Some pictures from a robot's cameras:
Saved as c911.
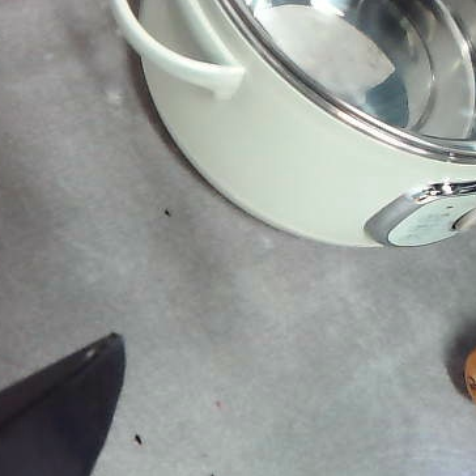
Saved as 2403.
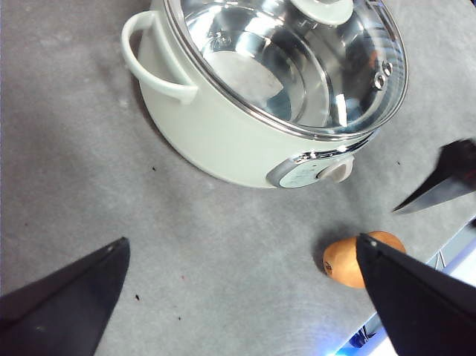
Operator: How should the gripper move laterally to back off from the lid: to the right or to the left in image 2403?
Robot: Left.
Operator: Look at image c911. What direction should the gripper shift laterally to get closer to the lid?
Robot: Right.
